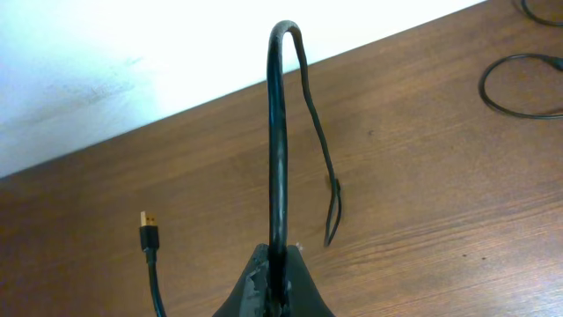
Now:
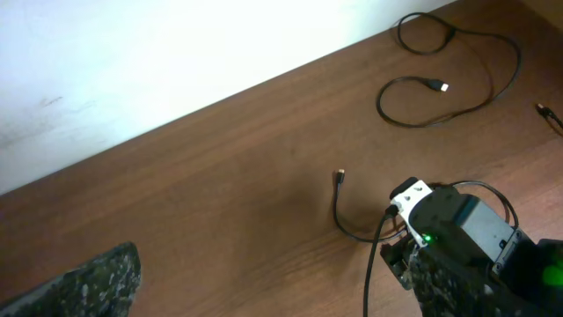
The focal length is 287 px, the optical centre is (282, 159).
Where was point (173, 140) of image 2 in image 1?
[244, 108]
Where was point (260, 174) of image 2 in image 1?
[332, 154]
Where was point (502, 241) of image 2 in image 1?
moved
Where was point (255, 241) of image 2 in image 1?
[319, 224]
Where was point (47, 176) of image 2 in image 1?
[128, 132]
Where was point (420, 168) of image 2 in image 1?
[526, 168]
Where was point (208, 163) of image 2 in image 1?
hidden
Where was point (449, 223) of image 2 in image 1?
moved
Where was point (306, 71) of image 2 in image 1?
[395, 42]
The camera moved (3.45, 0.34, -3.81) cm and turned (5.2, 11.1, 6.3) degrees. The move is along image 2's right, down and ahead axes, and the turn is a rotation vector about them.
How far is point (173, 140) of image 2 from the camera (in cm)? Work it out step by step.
Match in image 1: (244, 108)
Lens distortion: small
With the camera's turn undone = (244, 108) rotated by (-5.2, -11.1, -6.3) degrees = (182, 141)
Shift in x = 182 − 173 = 9 px, too small to triangulate
Depth ≈ 64.5 cm
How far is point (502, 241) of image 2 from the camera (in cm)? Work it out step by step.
Match in image 1: it moved, so can't triangulate
Depth ≈ 25.3 cm
